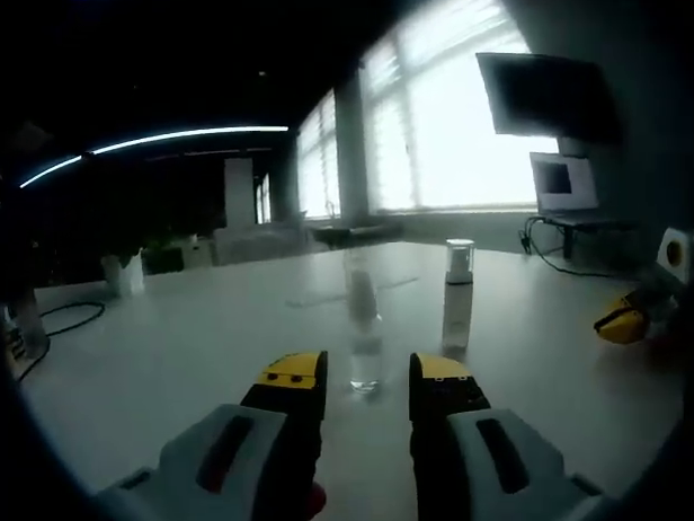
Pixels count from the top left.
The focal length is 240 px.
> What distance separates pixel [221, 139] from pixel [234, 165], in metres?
0.93 m
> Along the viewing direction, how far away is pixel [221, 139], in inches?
156 in
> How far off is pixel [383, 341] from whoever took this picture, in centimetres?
29 cm
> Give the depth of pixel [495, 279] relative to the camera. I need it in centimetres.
47 cm
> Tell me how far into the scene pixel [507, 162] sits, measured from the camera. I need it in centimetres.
104 cm
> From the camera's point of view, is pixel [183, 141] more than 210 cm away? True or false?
true
